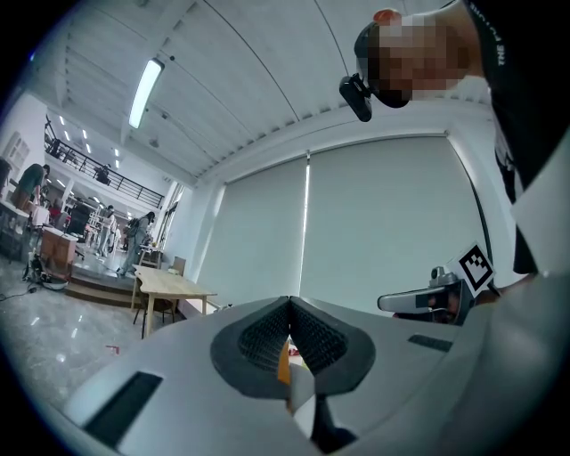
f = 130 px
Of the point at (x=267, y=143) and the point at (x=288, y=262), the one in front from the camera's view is the point at (x=288, y=262).
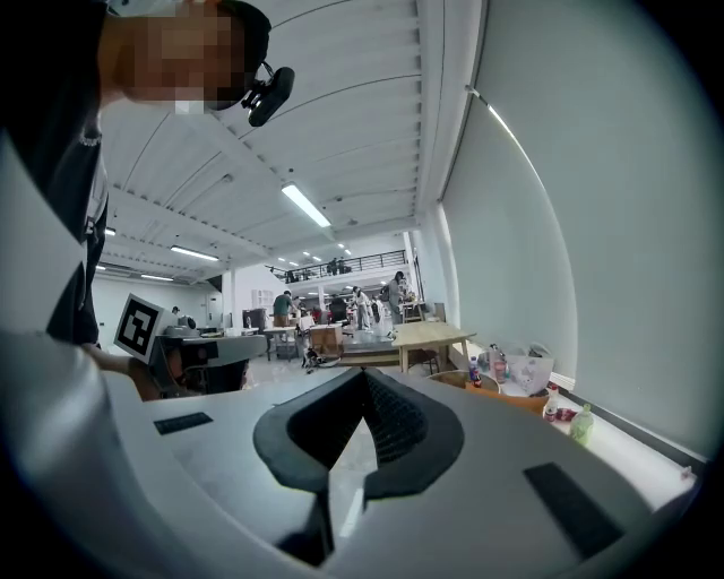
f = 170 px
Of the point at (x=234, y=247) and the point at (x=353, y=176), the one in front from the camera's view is the point at (x=353, y=176).
